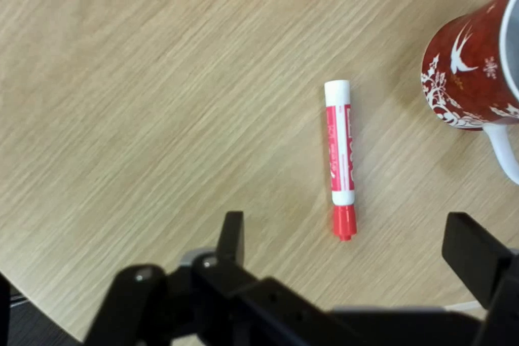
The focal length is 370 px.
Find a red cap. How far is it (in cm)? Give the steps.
Location: (343, 212)
Opposite edges: (344, 205), (344, 240)
Apparent size = 240 - 205 = 35 px
True size ≈ 2.8 cm
Depth = focal length * true size / apparent size = 370 * 2.8 / 35 = 29.6 cm
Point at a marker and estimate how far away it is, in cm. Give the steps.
Location: (336, 87)
Opposite edges: (336, 80), (346, 241)
Apparent size = sqrt((346 - 336)^2 + (241 - 80)^2) = 161 px
True size ≈ 12.3 cm
Depth = focal length * true size / apparent size = 370 * 12.3 / 161 = 28.3 cm
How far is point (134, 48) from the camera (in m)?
0.28
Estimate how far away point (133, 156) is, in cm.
28.8
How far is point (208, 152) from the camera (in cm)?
29.1
